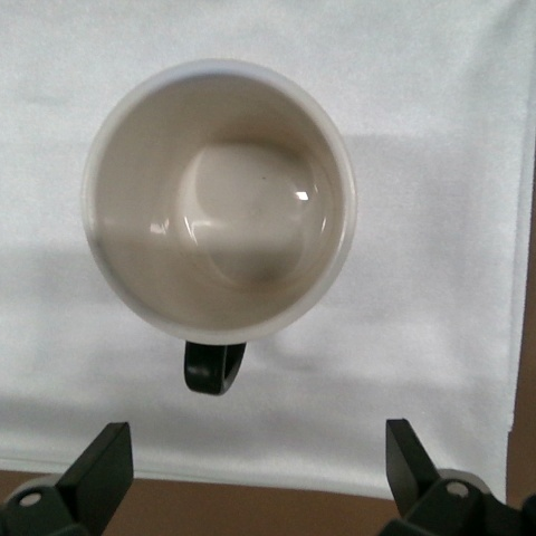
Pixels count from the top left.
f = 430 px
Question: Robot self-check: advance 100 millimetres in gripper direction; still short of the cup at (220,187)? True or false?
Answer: False.

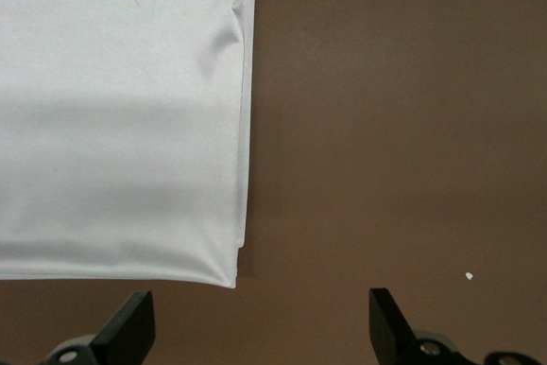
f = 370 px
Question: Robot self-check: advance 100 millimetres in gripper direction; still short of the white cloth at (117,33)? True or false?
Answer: True.

